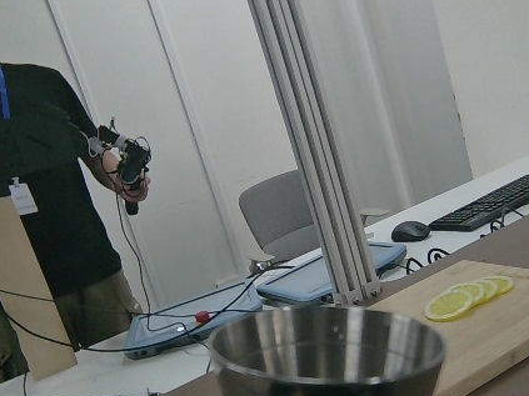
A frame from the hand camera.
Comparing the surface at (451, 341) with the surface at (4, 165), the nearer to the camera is the surface at (451, 341).
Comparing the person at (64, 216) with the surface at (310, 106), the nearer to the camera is the surface at (310, 106).
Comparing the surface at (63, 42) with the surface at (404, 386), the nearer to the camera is the surface at (404, 386).
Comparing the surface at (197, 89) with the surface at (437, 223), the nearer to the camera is the surface at (437, 223).
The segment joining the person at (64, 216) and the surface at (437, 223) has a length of 1.01 m.
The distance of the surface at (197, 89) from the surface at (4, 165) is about 1.66 m.
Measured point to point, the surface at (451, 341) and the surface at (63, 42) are 2.36 m apart.
